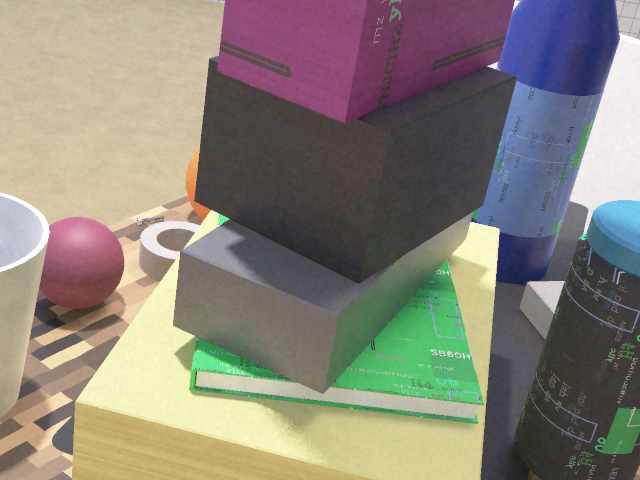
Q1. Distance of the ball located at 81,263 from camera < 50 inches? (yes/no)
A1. Yes.

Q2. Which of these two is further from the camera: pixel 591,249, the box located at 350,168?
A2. Pixel 591,249.

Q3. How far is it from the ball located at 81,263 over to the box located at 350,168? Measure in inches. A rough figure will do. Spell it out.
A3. Nine inches.

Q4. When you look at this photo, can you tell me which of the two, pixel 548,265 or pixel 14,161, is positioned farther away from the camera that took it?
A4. Pixel 14,161.

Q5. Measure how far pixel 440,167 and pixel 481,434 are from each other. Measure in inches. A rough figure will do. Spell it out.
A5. Five inches.

